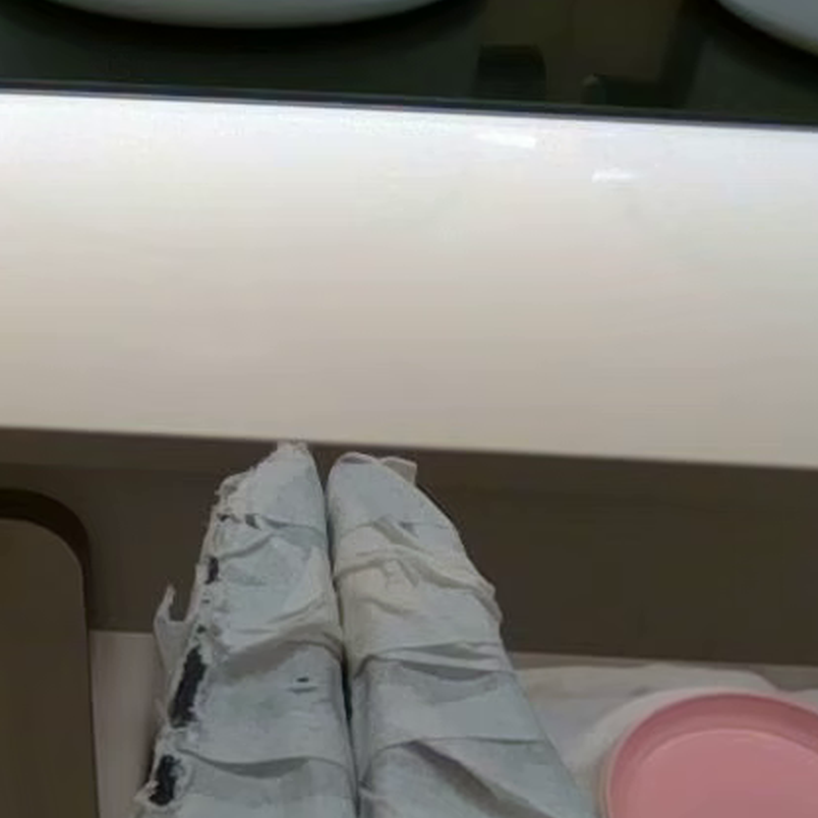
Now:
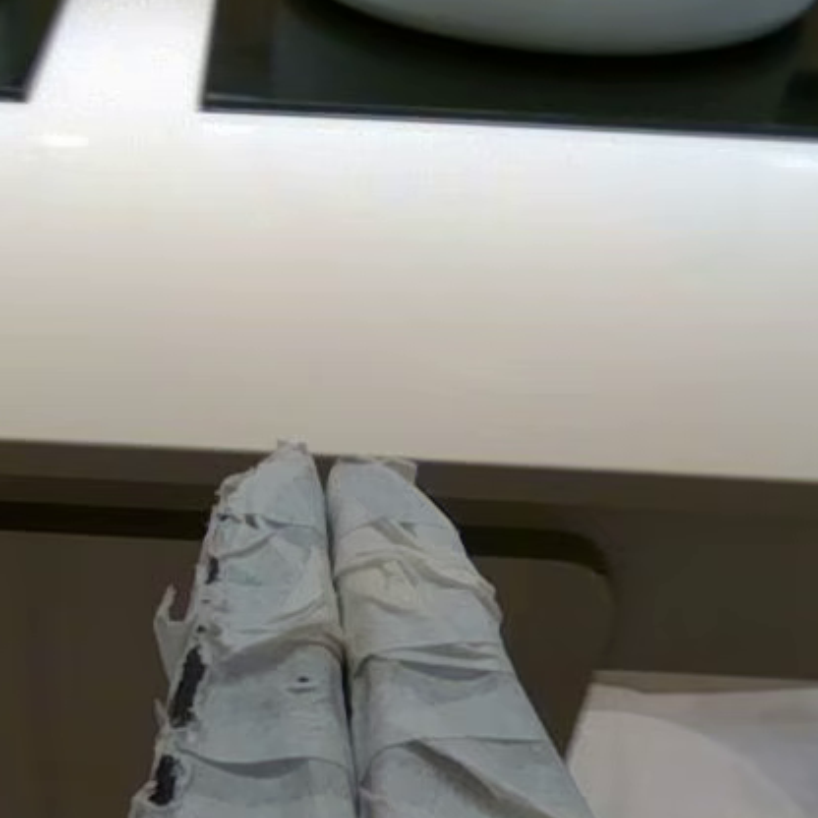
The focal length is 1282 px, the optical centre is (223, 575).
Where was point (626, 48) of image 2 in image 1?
[269, 21]
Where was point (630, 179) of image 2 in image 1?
[218, 151]
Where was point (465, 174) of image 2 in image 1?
[53, 145]
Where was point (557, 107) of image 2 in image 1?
[184, 80]
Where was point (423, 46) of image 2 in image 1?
[82, 21]
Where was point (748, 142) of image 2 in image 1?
[358, 114]
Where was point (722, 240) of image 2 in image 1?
[277, 210]
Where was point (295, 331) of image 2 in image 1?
out of view
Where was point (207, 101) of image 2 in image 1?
out of view
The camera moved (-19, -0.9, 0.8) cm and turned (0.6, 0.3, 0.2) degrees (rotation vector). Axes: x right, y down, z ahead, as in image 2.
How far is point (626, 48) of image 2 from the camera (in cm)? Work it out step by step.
Same point in image 1: (269, 21)
Lens distortion: small
With the camera's turn undone = (269, 21) rotated by (-0.6, -0.3, -0.2) degrees = (260, 37)
Shift in x = 260 - 626 = -366 px
Pixels from centre = 260 - 223 = 37 px
Depth = (focal length * move right - pixels from centre * move ahead) / shift = (1282 * (-19) - 37 * 0.8) / (-366) = (-24358 - 29.6) / (-366) = -24387.6 / (-366) = 66.6 cm
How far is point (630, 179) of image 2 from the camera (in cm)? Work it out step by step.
Same point in image 1: (218, 151)
Lens distortion: small
With the camera's turn undone = (218, 151) rotated by (-0.6, -0.3, -0.2) degrees = (210, 166)
Shift in x = 210 - 630 = -420 px
Pixels from centre = 210 - 223 = -13 px
Depth = (focal length * move right - pixels from centre * move ahead) / shift = (1282 * (-19) - (-13) * 0.8) / (-420) = (-24358 - (-10.4)) / (-420) = -24347.6 / (-420) = 58.0 cm
